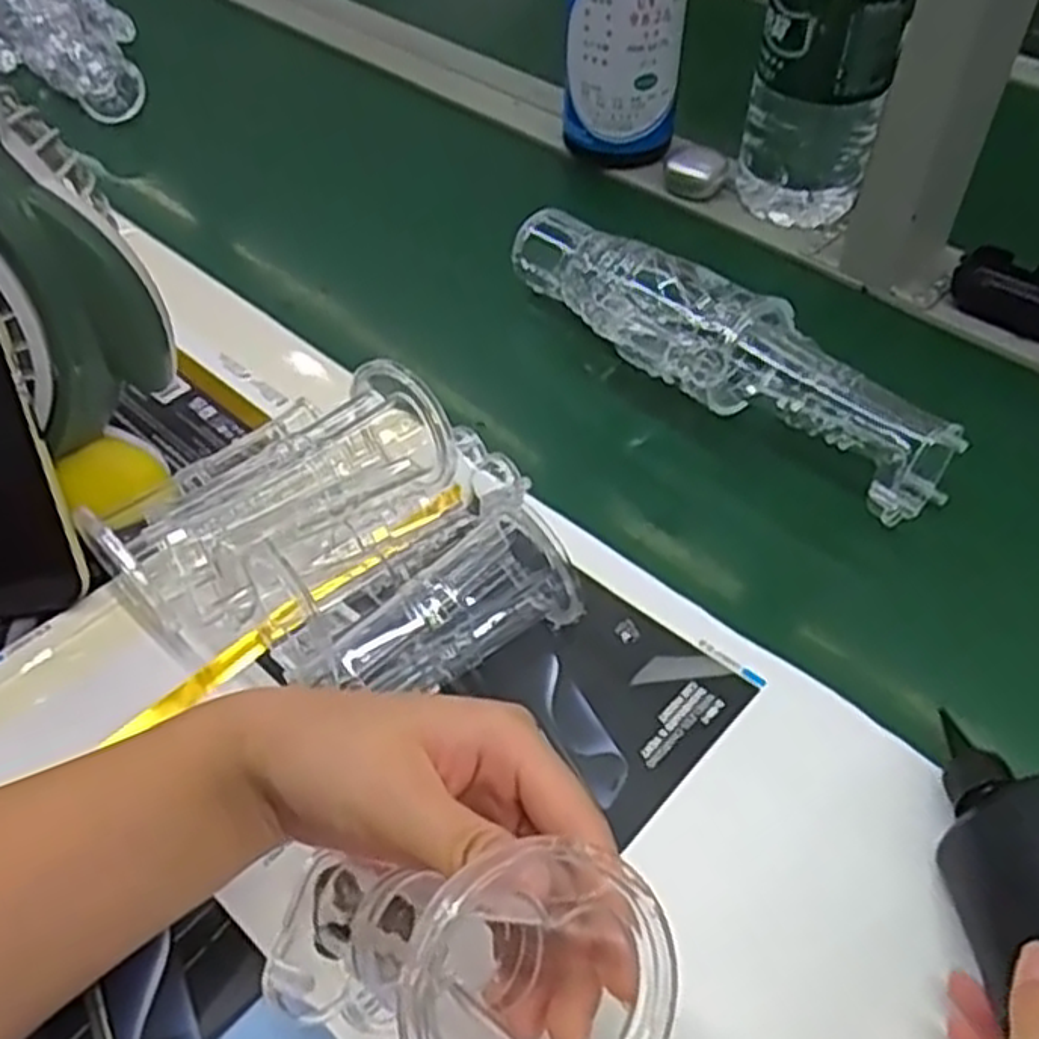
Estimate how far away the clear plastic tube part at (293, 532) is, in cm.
44.1
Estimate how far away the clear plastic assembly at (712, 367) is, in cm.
54.7
